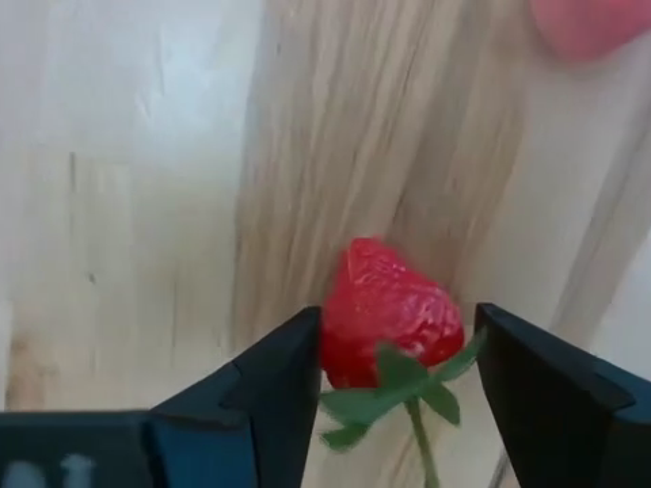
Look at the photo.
Input: distance the surface at (x=125, y=321) and the surface at (x=464, y=105)
(1) 52 mm
(2) 96 mm
Output: (2)
Input: Depth check: which is nearer the camera, the surface at (x=498, y=209) or the surface at (x=244, y=392)?
(1) the surface at (x=498, y=209)
(2) the surface at (x=244, y=392)
Output: (2)
Input: What depth does the camera see the surface at (x=464, y=105) at?
(1) 68 mm
(2) 34 mm
(3) 48 mm
(4) 97 mm
Output: (4)
Input: Give the depth of the surface at (x=446, y=88) relative to the camera.
(1) 97 mm
(2) 53 mm
(3) 177 mm
Output: (1)
Input: Find the real distance, not the image one, between the surface at (x=446, y=88) and the surface at (x=586, y=228).
(1) 48 mm
(2) 87 mm
Output: (1)
Input: What's the length of the vector from the surface at (x=244, y=392) to the surface at (x=274, y=212)?
(1) 30 mm
(2) 49 mm
Output: (2)
Input: please estimate depth for the surface at (x=586, y=228)
(1) 49 mm
(2) 212 mm
(3) 102 mm
Output: (3)
Input: Tell me the distance from the viewpoint to the surface at (x=274, y=212).
(1) 233 mm
(2) 347 mm
(3) 104 mm
(4) 156 mm
Output: (3)
